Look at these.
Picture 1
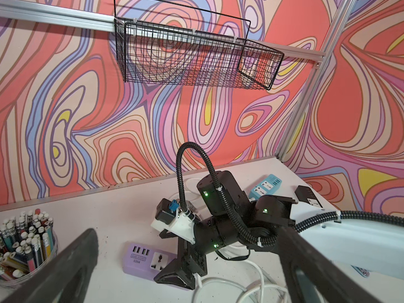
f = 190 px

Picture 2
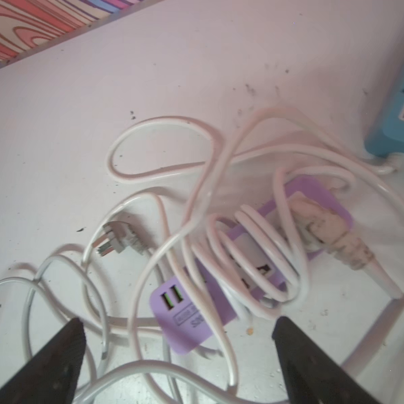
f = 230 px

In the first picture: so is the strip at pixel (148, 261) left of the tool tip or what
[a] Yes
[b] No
[a]
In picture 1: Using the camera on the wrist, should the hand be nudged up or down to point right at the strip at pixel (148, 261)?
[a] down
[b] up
[a]
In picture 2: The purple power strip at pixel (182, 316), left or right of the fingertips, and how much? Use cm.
0.2 cm right.
